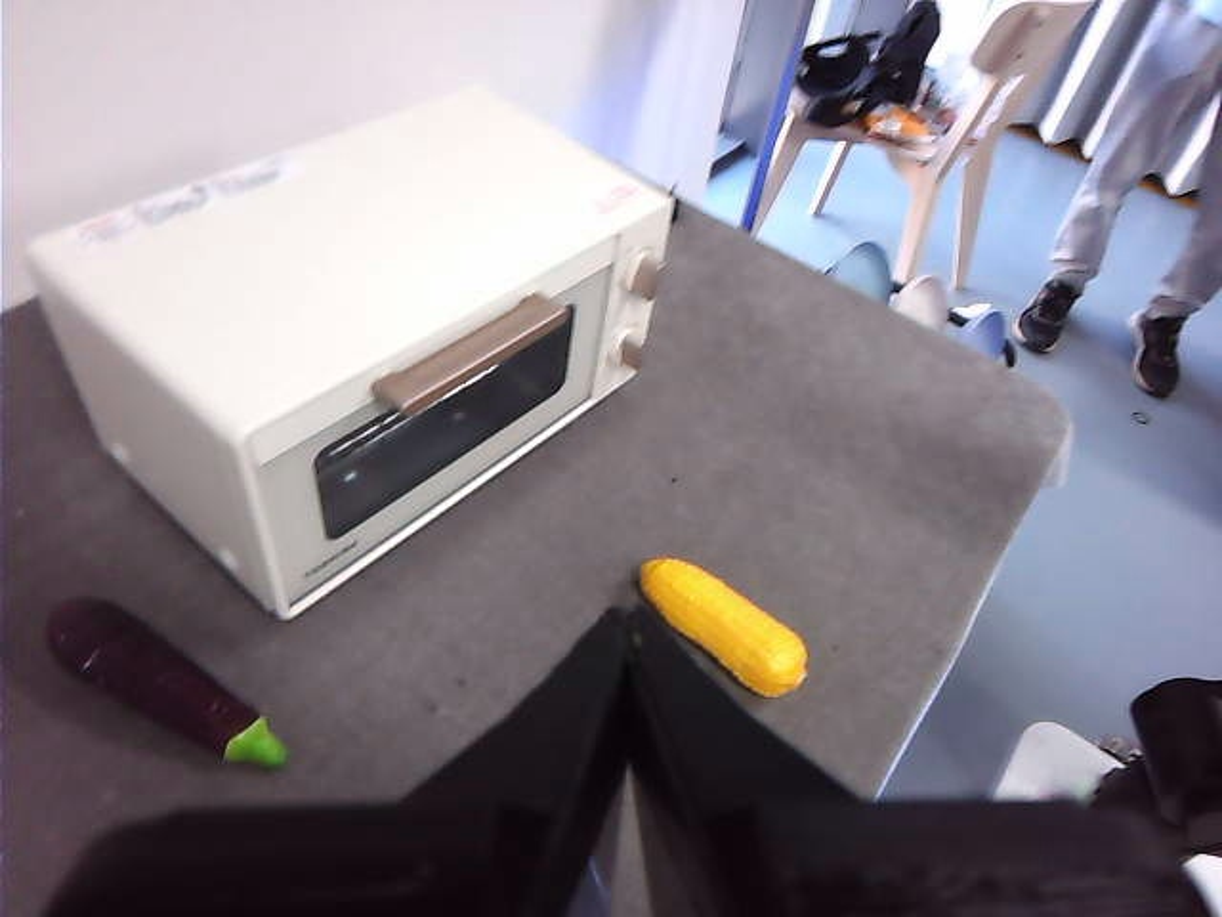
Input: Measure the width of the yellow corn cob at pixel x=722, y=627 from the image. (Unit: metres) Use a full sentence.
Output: The real-world width of the yellow corn cob at pixel x=722, y=627 is close to 0.05 m.
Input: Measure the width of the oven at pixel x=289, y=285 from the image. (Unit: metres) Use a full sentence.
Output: The real-world width of the oven at pixel x=289, y=285 is close to 0.27 m.
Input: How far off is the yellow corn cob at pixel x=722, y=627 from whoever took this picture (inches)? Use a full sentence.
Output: The yellow corn cob at pixel x=722, y=627 has a depth from the camera of 23 in.
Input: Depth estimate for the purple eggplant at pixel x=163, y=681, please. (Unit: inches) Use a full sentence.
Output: Seen from the camera, the purple eggplant at pixel x=163, y=681 lies at a depth of 20 in.
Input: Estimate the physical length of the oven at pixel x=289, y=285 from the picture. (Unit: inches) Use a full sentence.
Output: At its longest, the oven at pixel x=289, y=285 measures roughly 15 in.
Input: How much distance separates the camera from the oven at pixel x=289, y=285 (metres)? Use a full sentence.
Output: The oven at pixel x=289, y=285 has a depth from the camera of 0.49 m.
